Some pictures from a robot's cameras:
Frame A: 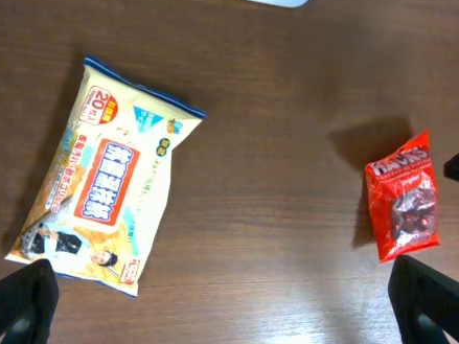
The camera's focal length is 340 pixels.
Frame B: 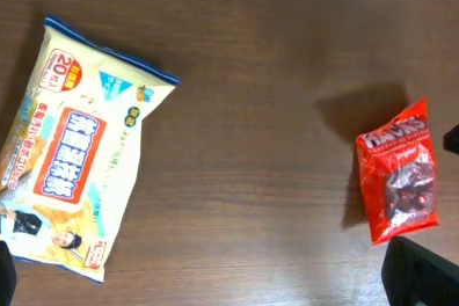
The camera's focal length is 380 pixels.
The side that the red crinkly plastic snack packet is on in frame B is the right.
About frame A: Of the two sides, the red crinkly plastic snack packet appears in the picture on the right.
